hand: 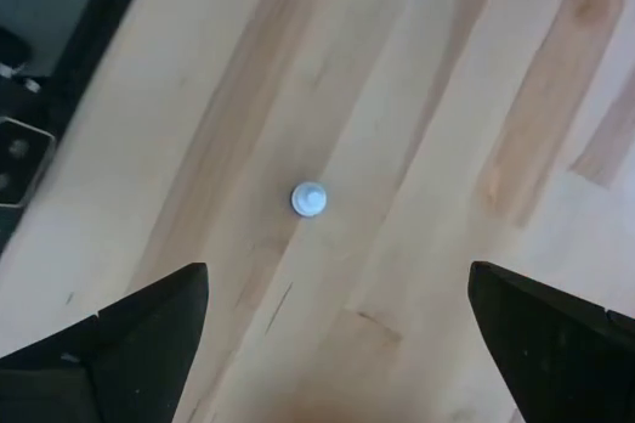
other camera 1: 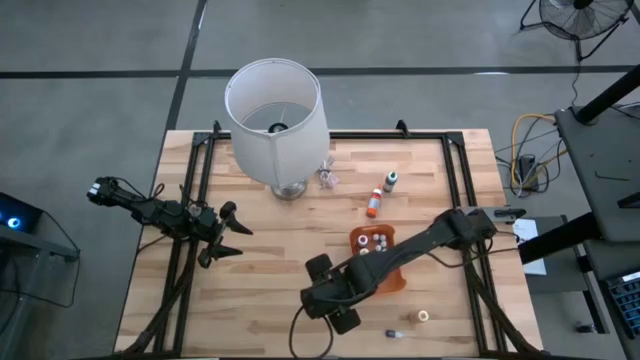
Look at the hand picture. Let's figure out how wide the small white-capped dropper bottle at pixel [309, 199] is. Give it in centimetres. About 2 centimetres
